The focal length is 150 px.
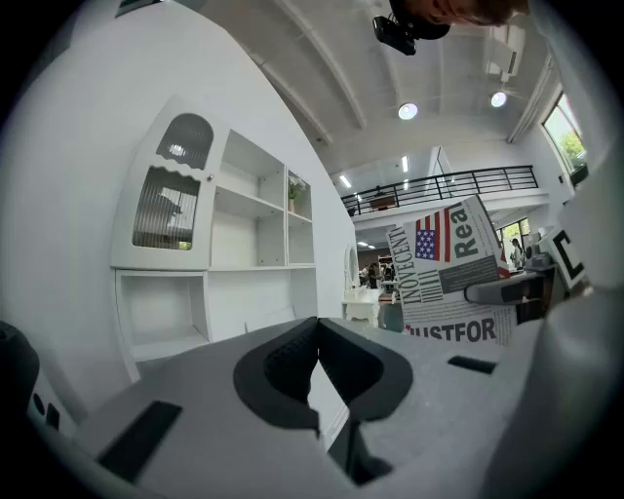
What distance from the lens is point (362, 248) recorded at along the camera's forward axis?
5.734m

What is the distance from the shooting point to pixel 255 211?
764 mm

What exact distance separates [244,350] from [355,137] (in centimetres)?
525.9

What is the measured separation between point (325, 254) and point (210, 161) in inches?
54.47

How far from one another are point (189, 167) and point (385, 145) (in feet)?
17.548

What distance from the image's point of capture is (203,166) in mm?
420

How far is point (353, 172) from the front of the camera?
494.3 centimetres

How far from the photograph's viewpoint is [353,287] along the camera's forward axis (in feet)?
6.753

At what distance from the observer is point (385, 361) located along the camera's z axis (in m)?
0.052

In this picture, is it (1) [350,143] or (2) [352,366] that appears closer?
(2) [352,366]

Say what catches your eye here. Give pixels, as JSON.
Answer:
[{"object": "book", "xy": [456, 275]}]

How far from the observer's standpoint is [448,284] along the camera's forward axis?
16.7 cm

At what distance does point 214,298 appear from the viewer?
0.631m

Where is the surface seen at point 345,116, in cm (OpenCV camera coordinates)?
(88.8, -366.8, 327.3)

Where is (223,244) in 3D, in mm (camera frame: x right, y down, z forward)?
(-478, -15, 709)

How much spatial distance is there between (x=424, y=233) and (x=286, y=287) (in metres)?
0.992

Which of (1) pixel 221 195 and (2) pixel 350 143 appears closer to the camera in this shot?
(1) pixel 221 195

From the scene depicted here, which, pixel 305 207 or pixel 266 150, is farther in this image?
pixel 305 207
